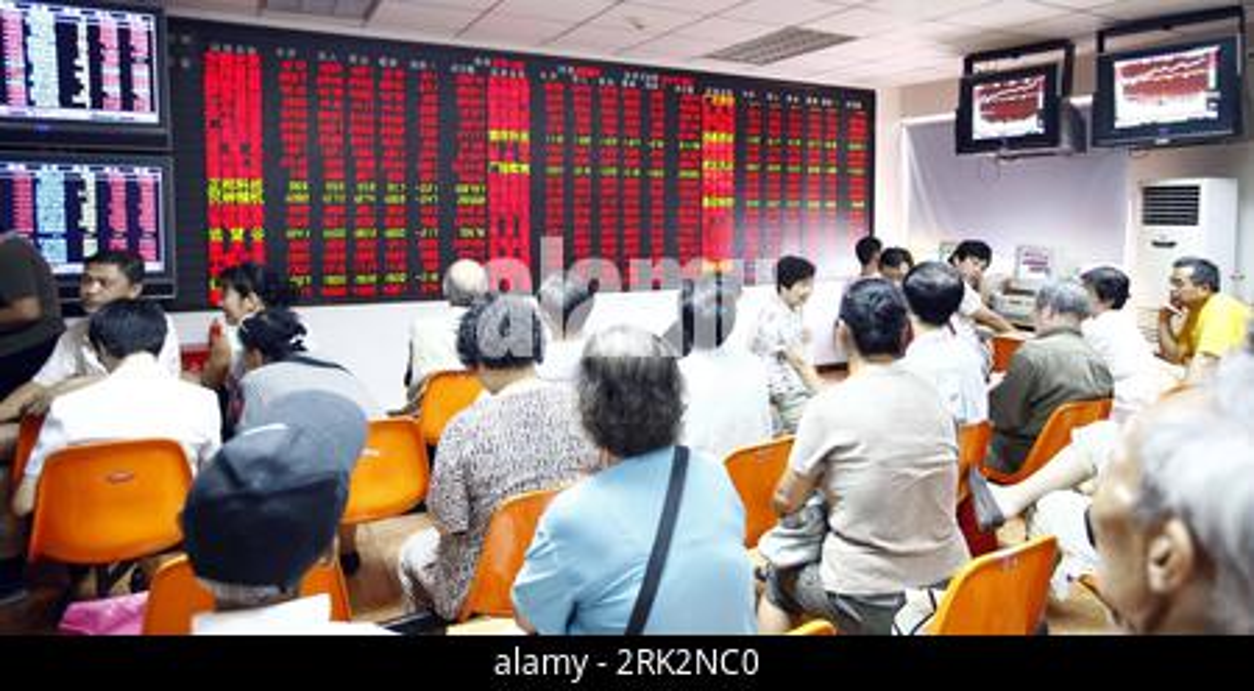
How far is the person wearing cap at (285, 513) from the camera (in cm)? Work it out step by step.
Endpoints: (302, 389), (236, 607)
True size ≈ 28.8 cm
Size in the image = √((302 − 236)² + (607 − 389)²) = 228 px
Focal length ≈ 860 px
Distance from the camera = focal length × true size / size in the image = 860 × 28.8 / 228 = 108.6 cm
